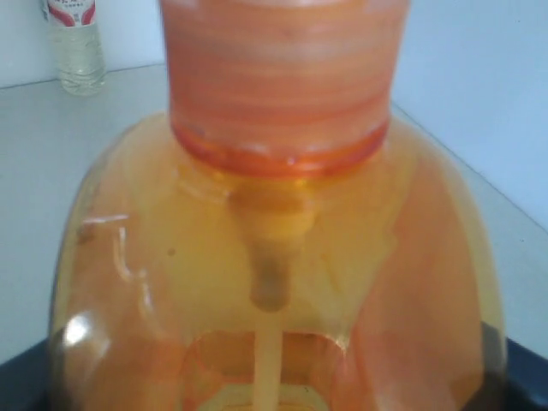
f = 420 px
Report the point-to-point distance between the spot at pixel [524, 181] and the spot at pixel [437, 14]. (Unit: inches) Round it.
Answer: Around 10in.
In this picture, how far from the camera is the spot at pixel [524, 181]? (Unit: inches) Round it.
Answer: I'd estimate 20in.
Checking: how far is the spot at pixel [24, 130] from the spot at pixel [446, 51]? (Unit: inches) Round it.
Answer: 22in or so.
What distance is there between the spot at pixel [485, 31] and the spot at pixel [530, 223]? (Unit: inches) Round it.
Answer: My estimate is 9in.
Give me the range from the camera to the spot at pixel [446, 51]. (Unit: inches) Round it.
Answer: The camera is 22in from the spot at pixel [446, 51].
